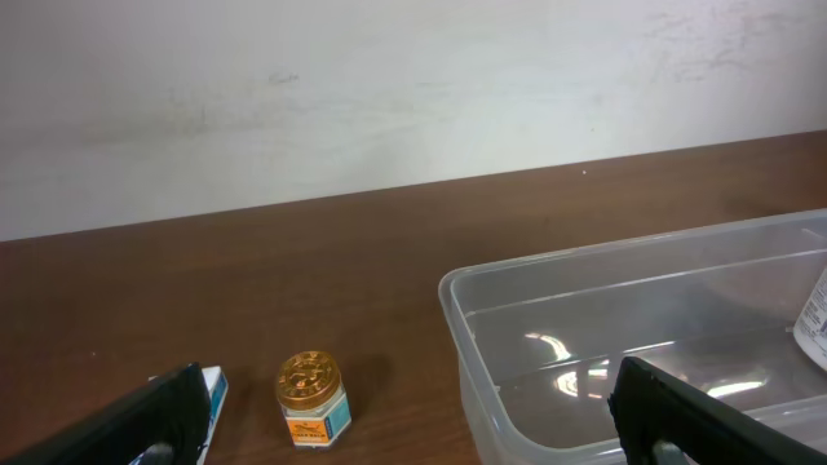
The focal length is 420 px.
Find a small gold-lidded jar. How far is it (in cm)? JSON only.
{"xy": [312, 394], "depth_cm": 25.3}
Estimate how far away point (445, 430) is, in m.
0.27
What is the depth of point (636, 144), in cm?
67.7
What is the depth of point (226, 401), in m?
0.31
